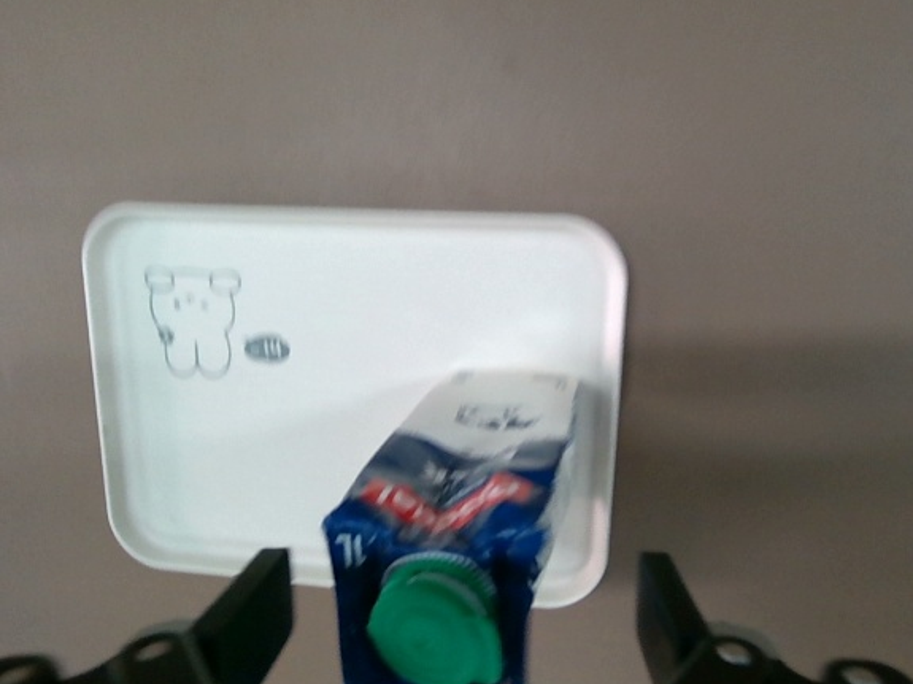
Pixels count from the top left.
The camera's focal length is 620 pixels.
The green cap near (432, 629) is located two centimetres from the end effector's fingertips.
